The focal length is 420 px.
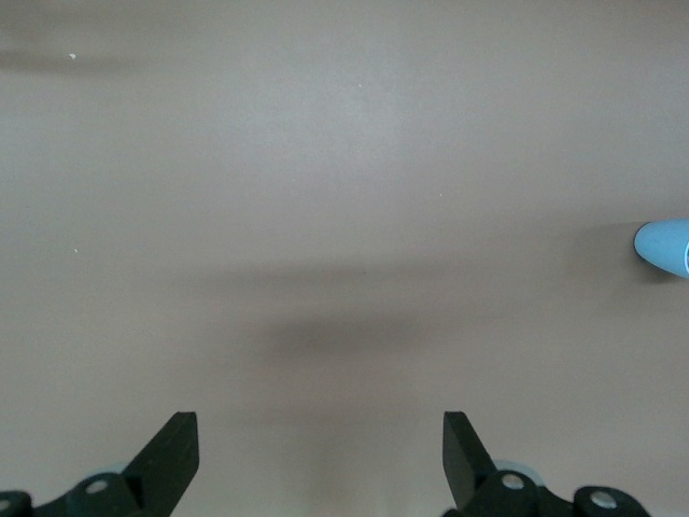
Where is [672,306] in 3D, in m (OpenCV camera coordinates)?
(0.463, 0.062, 0.590)

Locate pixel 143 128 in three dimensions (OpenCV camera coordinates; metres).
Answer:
(-0.258, -0.170, 0.523)

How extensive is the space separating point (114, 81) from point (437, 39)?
0.401 metres

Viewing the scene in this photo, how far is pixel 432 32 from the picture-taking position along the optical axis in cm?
50.5

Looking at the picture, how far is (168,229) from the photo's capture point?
55.3 cm

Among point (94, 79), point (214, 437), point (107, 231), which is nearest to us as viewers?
point (94, 79)

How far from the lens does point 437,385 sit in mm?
608

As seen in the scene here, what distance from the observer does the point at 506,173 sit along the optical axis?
54.5 centimetres

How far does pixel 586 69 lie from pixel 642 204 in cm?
19.4

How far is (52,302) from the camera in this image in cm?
57.2

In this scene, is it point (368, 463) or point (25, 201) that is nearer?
point (25, 201)

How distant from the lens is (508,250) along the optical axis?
56.8 centimetres

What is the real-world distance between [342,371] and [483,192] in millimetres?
316

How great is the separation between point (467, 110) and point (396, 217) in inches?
6.33

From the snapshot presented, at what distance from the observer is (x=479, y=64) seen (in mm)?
514

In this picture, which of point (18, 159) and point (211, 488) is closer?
point (18, 159)

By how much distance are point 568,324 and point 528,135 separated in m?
0.273

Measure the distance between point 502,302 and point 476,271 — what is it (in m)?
0.059

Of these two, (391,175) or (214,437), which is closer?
(391,175)

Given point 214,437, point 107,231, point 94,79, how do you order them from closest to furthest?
point 94,79 < point 107,231 < point 214,437

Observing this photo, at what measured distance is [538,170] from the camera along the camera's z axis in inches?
21.45

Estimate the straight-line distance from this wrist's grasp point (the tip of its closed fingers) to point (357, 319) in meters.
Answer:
0.422

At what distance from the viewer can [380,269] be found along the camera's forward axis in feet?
1.873

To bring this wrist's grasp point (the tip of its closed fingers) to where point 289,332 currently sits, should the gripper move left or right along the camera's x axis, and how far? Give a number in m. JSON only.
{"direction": "left", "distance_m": 0.072}

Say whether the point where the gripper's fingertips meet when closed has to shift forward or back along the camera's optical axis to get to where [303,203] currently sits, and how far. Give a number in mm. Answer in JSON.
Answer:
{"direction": "forward", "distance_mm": 384}

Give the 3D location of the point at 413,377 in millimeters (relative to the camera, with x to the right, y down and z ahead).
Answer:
(96, 166, 606)

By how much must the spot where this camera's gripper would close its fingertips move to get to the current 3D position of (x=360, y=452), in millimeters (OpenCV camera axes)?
(29, 226, 468)
